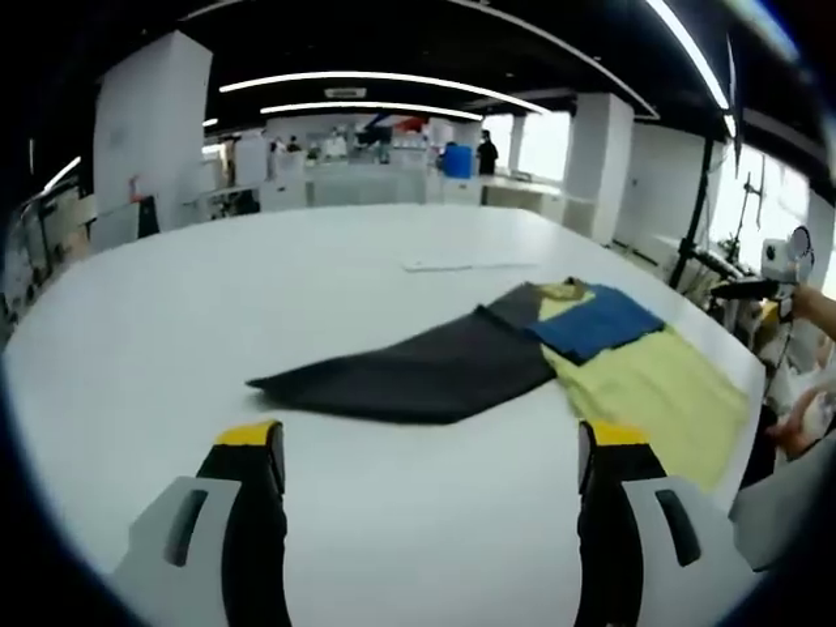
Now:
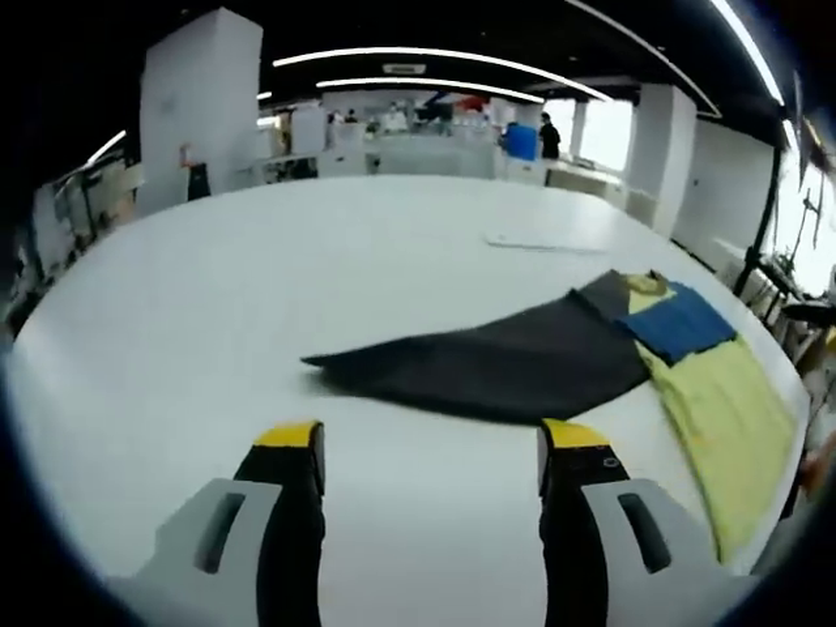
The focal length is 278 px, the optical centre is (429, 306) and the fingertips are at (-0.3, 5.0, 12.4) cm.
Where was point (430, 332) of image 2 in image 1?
[353, 352]
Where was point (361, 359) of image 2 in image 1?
[296, 379]
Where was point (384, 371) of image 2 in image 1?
[316, 388]
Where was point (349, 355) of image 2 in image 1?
[285, 376]
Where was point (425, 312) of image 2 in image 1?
[350, 336]
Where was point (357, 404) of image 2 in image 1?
[295, 415]
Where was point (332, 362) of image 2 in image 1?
[271, 384]
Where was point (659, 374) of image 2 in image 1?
[563, 373]
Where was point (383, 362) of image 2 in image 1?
[316, 380]
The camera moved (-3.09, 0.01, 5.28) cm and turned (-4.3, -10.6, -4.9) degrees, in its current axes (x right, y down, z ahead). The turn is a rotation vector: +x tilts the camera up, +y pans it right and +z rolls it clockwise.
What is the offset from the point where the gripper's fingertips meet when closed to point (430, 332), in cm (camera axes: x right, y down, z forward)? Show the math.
Same point in image 1: (353, 352)
Lens distortion: too large to triangulate
Estimated depth ≈ 24.7 cm
Right of the camera = (x - centre x) * depth / focal length = (430 - 429) * 24.7 / 278 = 0.1 cm
Down from the camera = (y - centre y) * depth / focal length = (332 - 306) * 24.7 / 278 = 2.3 cm
From the fingertips = (right, down, depth) - fingertips = (0.1, 2.3, 24.7) - (-0.3, 5.0, 12.4) = (0.4, -2.7, 12.3) cm
Is that point where the fingertips would close? no
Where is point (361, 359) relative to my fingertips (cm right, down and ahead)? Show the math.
Same point in image 1: (296, 379)
Lens distortion: too large to triangulate
Estimated depth ≈ 19.7 cm
Right of the camera ≈ -5.0 cm
Down from the camera ≈ 3.9 cm
From the fingertips = (right, down, depth) - fingertips = (-5.0, 3.9, 19.7) - (-0.3, 5.0, 12.4) = (-4.7, -1.1, 7.3) cm
Is that point where the fingertips would close? no
